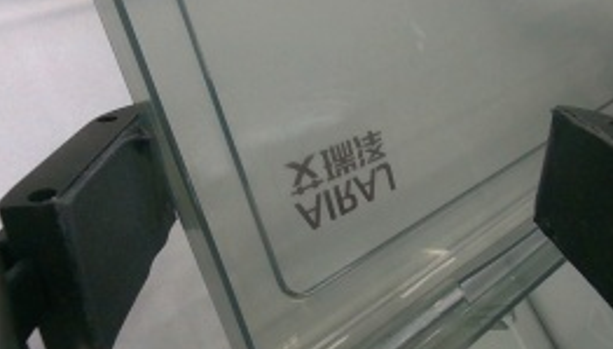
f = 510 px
The distance from the camera to the spot at (410, 331) is 105 millimeters.
The picture puts the spot at (54, 240) at a depth of 66 millimeters.
The distance between the lens and the spot at (487, 300) is 109 millimeters.
As the crow flies, the spot at (508, 268) to the spot at (487, 300) is 12 millimeters.
In this photo, of the spot at (595, 249) and the spot at (1, 101), the one closer to the camera is the spot at (595, 249).
The distance from the camera to the spot at (508, 268) is 116 millimeters.
